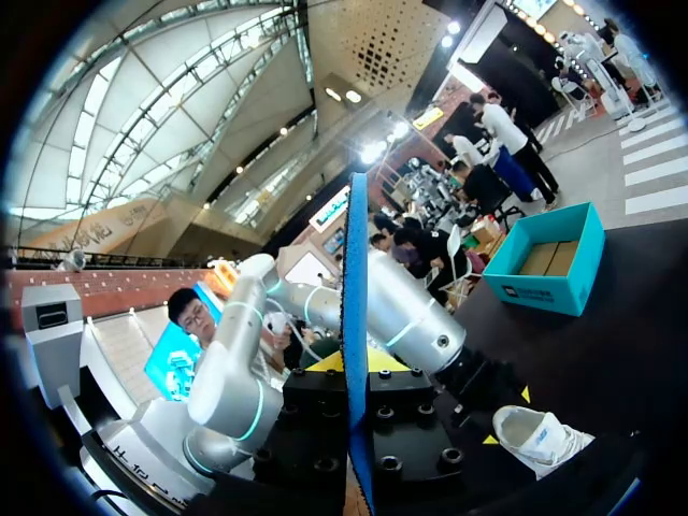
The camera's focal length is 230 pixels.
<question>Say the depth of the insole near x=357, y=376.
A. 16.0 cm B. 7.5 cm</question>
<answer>B.</answer>
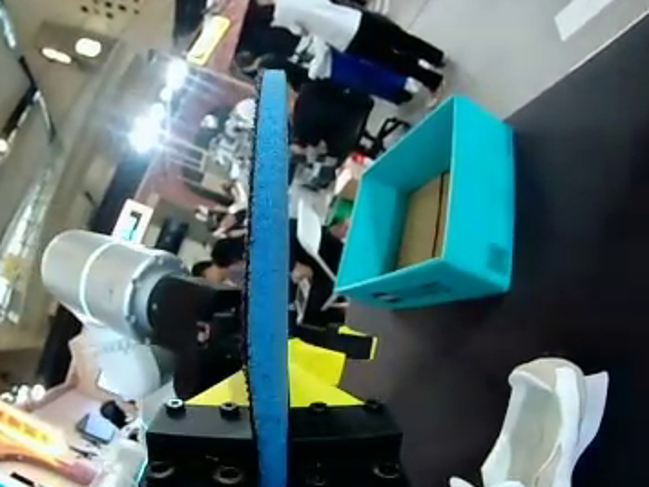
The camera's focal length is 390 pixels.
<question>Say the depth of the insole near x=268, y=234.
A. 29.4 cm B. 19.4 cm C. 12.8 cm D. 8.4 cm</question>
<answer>D.</answer>
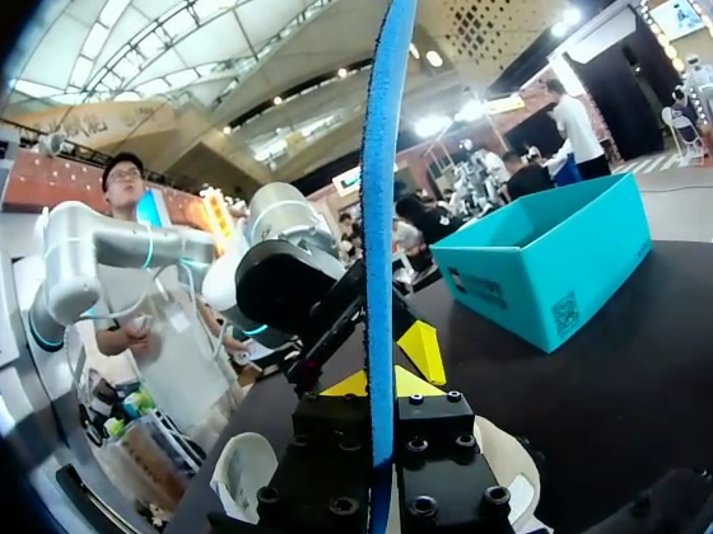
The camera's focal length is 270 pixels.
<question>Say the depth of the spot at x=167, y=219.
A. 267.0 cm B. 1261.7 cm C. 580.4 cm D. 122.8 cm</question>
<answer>D.</answer>
